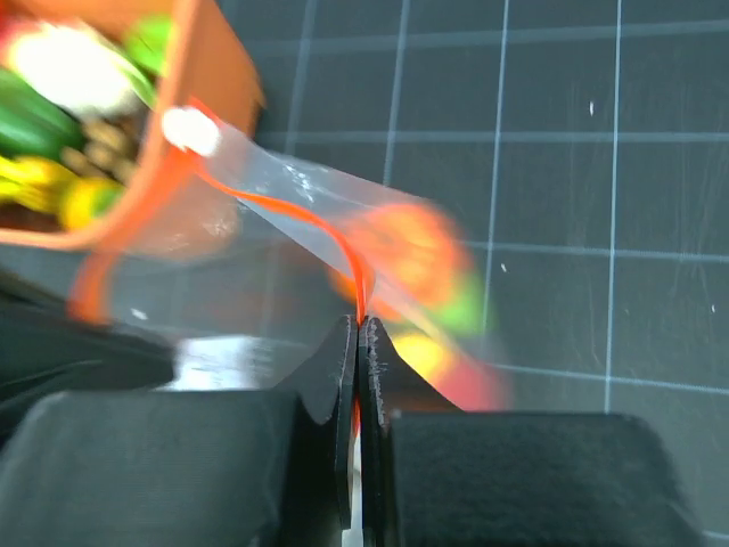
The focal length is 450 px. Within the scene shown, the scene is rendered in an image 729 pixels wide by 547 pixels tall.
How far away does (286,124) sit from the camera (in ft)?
1.581

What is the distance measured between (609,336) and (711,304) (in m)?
0.084

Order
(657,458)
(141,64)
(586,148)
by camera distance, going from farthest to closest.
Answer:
(141,64), (586,148), (657,458)

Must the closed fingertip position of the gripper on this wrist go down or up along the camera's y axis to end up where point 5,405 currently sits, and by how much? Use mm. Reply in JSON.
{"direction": "down", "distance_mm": 29}

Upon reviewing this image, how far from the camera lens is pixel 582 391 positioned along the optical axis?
14.84 inches

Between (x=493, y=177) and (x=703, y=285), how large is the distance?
198 mm

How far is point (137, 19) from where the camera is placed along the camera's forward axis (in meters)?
0.462

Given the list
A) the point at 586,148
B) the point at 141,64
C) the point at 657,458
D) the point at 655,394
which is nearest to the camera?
the point at 657,458

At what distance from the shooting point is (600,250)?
1.287ft

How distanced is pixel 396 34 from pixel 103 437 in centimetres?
51.5

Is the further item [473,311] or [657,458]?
[473,311]

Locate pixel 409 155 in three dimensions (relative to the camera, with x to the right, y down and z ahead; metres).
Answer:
(0.043, -0.117, 0.446)

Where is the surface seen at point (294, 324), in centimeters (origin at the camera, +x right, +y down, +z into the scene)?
(-7.1, 5.1, 44.3)

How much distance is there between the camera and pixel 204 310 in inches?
18.38

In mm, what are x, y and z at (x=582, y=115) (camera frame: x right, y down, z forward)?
(203, -147, 415)

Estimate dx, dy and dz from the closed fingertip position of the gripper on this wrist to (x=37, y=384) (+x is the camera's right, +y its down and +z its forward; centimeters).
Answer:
(-12.0, 2.4, 1.5)

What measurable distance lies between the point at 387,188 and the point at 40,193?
12.60 inches

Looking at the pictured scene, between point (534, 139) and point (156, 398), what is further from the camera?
point (534, 139)

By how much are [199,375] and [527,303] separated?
32.9 cm

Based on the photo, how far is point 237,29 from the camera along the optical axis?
0.518 metres

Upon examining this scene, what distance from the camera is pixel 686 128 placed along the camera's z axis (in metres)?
0.393

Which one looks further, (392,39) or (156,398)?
(392,39)

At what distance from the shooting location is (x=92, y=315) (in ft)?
0.606

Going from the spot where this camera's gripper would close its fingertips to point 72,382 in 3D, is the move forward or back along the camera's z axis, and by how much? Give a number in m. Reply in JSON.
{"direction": "forward", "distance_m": 0.023}

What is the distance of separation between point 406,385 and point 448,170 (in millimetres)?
374

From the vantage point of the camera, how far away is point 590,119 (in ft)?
1.354

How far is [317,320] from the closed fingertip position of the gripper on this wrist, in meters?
0.294
